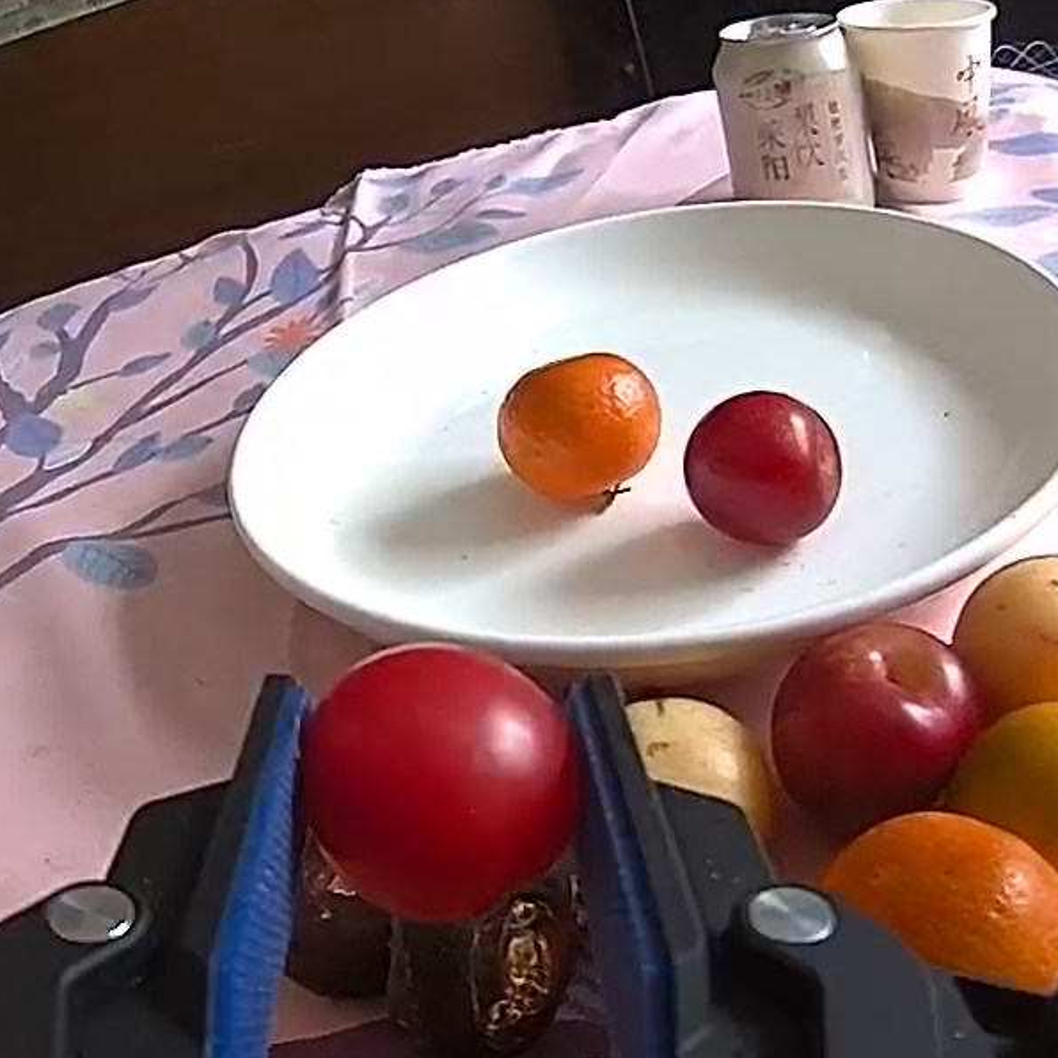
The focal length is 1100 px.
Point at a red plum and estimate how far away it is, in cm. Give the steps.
Position in the image: (760, 467)
Endpoints: (734, 540), (791, 399)
Size in pixels = √((791 - 734)² + (540 - 399)²) = 152 px
True size ≈ 3.7 cm
Distance = focal length × true size / size in pixels = 1100 × 3.7 / 152 = 26.8 cm
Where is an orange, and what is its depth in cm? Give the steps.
Position in the image: (579, 428)
Endpoints: (521, 483), (636, 368)
Size in pixels = √((636 - 521)² + (483 - 368)²) = 163 px
True size ≈ 4.4 cm
Distance = focal length × true size / size in pixels = 1100 × 4.4 / 163 = 29.7 cm
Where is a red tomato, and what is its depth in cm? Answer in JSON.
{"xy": [441, 778], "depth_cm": 10.4}
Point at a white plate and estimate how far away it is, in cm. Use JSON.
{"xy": [1018, 322], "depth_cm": 30.0}
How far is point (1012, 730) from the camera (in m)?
0.17
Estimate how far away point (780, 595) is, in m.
0.25
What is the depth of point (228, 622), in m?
0.31
